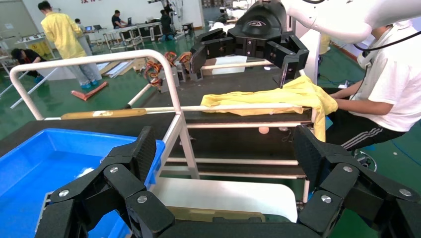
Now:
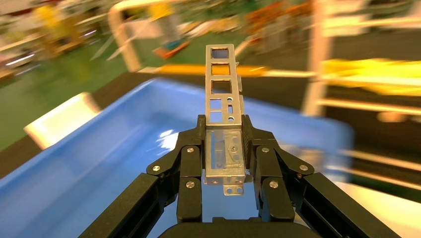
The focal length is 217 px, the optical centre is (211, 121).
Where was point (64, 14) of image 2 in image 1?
out of view
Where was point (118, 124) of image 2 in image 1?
[18, 165]
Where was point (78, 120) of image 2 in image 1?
out of view
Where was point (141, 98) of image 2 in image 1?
[38, 143]
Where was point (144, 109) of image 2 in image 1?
[42, 150]
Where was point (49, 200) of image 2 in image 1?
out of view
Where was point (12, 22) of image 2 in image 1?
out of view
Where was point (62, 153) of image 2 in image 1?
out of view
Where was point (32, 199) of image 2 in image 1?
out of view
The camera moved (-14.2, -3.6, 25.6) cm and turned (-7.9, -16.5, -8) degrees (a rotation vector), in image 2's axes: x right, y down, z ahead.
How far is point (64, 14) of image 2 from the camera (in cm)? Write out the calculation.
Same point in image 1: out of view, so can't triangulate
Estimated depth: about 409.9 cm
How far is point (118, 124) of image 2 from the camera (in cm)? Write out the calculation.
Same point in image 1: (18, 165)
Lens distortion: small
Without the rotation = (18, 165) rotated by (7.9, 16.5, 8) degrees = (109, 111)
Disparity in y = 111 - 124 = -13 px
Pixels from centre = 111 - 121 = -10 px
Depth = (focal length * move down - pixels from centre * move ahead) / disparity = (217 * (-3.6) - (-10) * 25.6) / (-13) = (-781.2 - (-256)) / (-13) = -525.2 / (-13) = 40.4 cm
